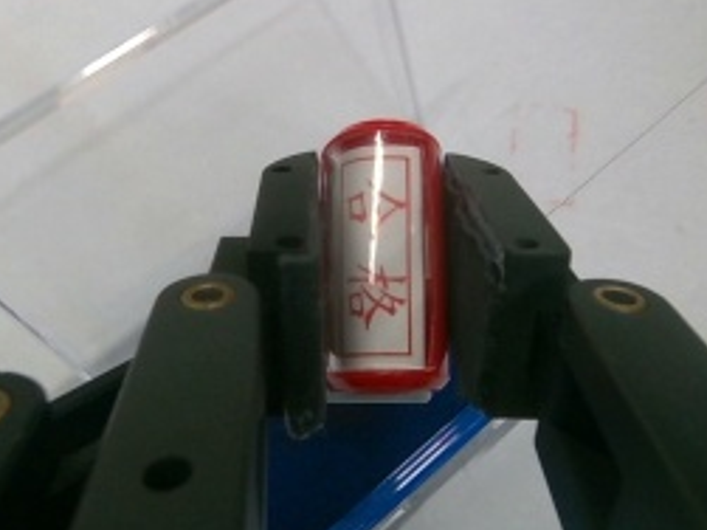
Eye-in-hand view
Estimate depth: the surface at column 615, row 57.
9.8 in
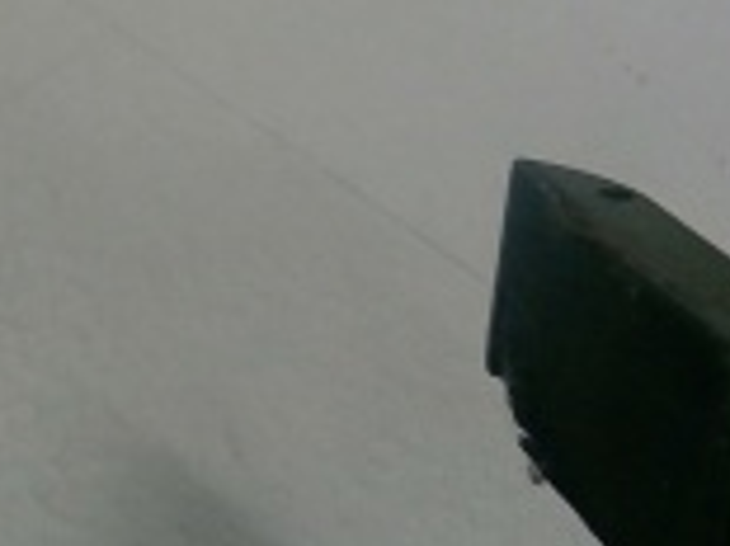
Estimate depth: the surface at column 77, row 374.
5.8 in
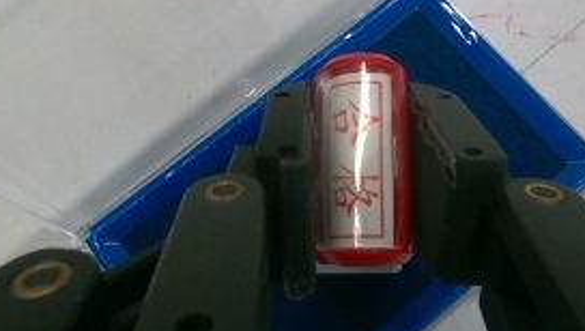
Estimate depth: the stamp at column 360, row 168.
3.9 in
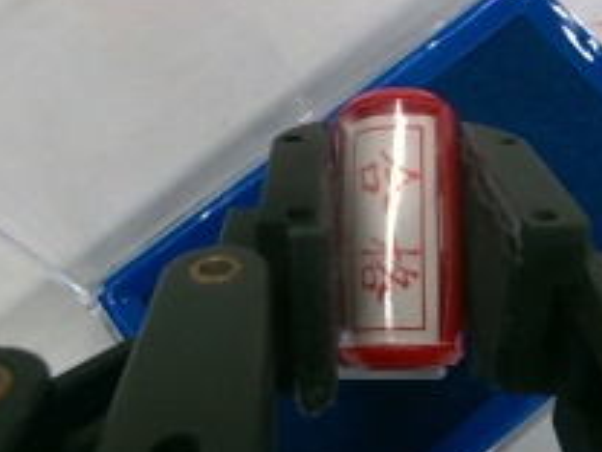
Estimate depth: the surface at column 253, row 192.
5.9 in
